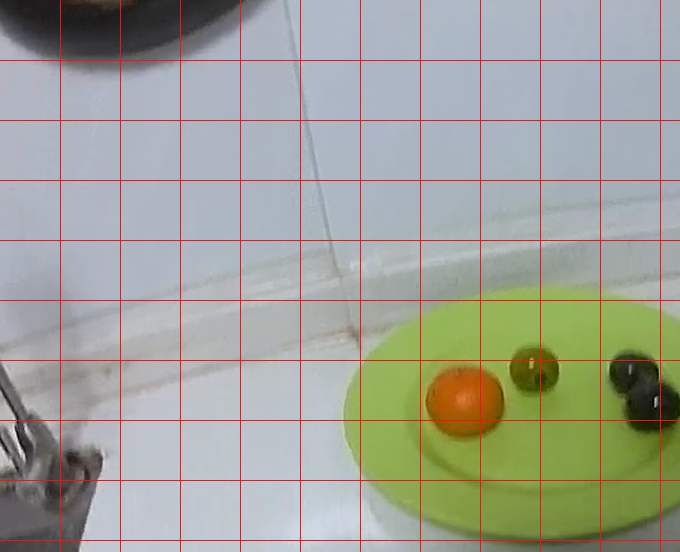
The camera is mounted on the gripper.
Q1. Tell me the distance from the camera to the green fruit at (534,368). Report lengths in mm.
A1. 343

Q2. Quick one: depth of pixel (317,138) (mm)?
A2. 416

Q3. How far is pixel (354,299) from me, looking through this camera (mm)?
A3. 451

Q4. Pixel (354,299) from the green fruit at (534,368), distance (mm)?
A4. 149

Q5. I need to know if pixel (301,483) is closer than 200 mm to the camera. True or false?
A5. false

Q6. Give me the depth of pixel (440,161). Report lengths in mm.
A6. 428

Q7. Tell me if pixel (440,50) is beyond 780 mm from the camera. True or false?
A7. false

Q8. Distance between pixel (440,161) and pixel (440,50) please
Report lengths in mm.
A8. 76

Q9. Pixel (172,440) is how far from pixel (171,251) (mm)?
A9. 128

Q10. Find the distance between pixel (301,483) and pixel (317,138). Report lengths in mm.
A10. 216

